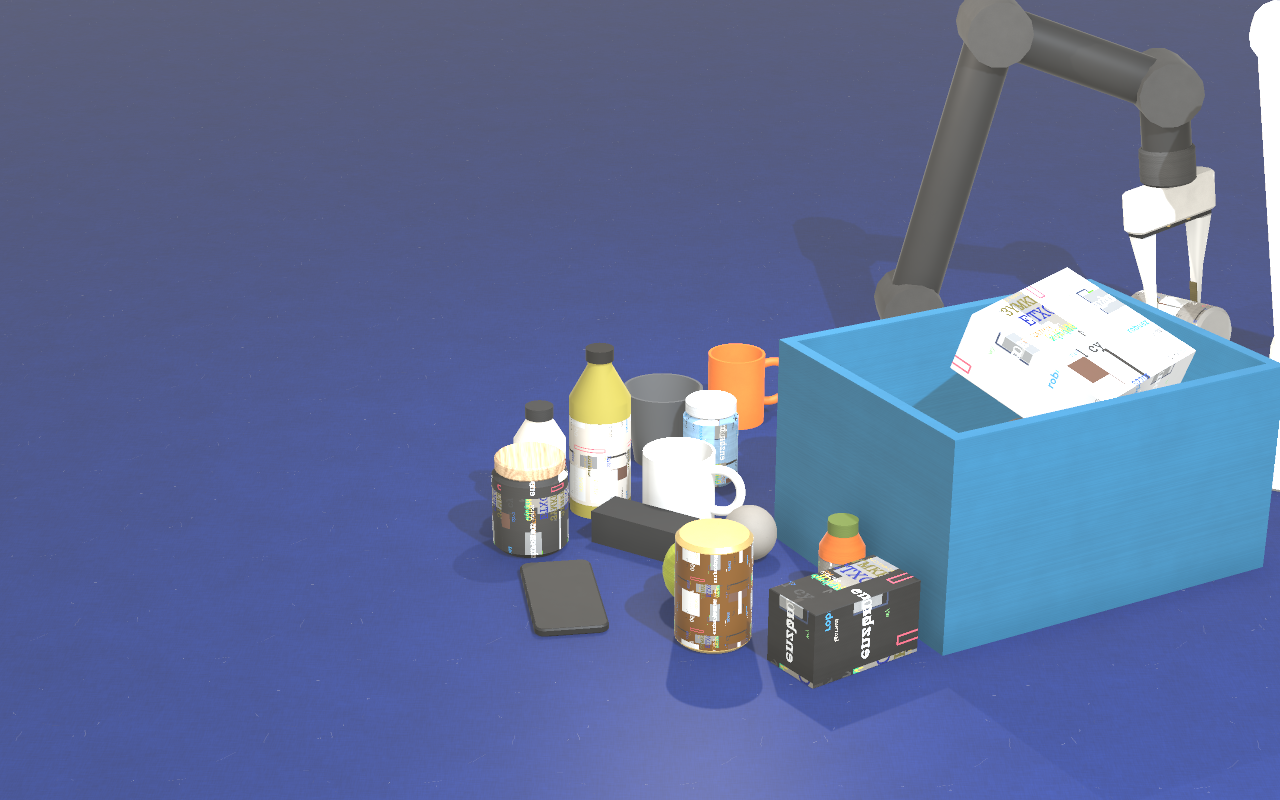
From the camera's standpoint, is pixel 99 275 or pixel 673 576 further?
pixel 99 275

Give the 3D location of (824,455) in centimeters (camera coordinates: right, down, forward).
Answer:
(18.4, 5.5, 228.3)

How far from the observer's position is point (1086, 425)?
7.056 ft

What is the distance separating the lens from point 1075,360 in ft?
7.299

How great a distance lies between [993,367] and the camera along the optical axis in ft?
7.378

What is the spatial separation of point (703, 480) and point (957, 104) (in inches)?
22.42

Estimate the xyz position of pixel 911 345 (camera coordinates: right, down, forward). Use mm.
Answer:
(283, -57, 2391)

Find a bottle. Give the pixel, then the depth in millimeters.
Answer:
(599, 434), 2403 millimeters

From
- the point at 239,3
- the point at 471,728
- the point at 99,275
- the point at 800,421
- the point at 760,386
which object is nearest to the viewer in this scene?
the point at 471,728

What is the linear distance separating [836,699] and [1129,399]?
1.328ft

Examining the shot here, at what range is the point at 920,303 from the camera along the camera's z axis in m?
2.696

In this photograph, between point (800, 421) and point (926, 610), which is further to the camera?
point (800, 421)

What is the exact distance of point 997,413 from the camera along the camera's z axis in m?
2.481

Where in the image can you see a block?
(636, 527)

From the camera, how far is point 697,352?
290.9cm

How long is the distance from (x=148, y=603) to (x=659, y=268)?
115.7 centimetres

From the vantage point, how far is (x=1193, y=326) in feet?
7.742

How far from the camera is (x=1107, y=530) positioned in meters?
2.211

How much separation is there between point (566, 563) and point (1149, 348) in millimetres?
622
